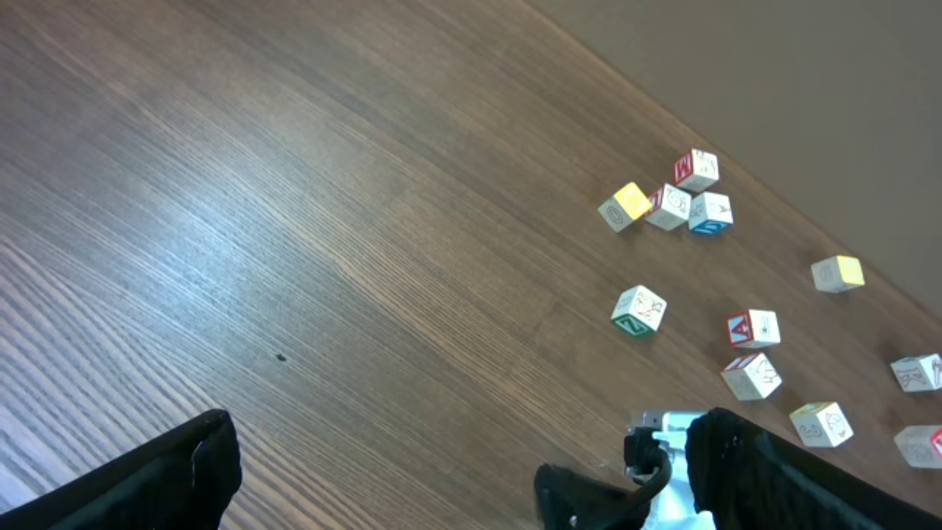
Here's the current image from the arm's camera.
will need to grip the green-faced cube located at [642, 306], how wide is it
Approximately 39 mm
Which one is deeper in the image, the pale wooden cube located at [835, 273] or the green-faced cube located at [642, 306]?
The pale wooden cube
